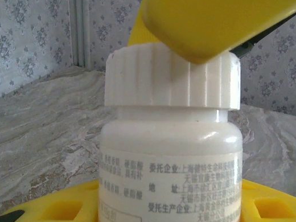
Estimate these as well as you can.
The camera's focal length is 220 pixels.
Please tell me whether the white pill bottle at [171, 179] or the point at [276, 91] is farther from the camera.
the point at [276, 91]
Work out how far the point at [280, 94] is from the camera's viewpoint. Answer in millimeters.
618 mm
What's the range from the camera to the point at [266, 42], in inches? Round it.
22 in
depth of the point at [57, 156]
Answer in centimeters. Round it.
37 cm
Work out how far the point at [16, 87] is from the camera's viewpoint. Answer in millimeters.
548 mm
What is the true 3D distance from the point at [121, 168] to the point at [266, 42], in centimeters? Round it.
64 cm
